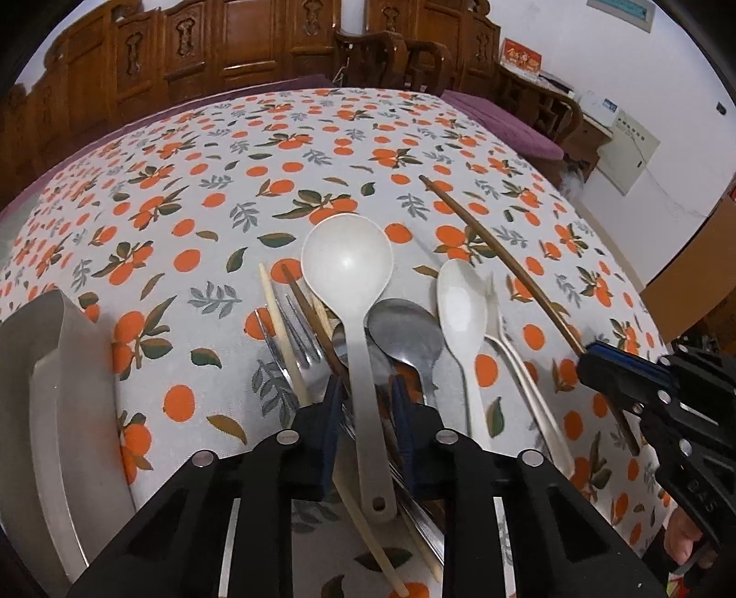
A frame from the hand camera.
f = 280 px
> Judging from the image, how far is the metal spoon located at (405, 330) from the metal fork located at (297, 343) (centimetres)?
They're about 6.0 cm apart.
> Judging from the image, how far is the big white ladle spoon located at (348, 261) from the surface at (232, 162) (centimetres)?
They're about 19.1 cm apart.
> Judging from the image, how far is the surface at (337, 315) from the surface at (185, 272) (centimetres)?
They're about 11.3 cm apart.
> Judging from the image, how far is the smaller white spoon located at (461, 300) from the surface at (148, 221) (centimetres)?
They're about 26.4 cm apart.
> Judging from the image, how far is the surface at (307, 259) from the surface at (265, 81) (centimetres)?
They're about 105.6 cm apart.
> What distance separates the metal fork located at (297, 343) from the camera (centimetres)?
The metal fork located at (297, 343) sits about 15.2 cm away.
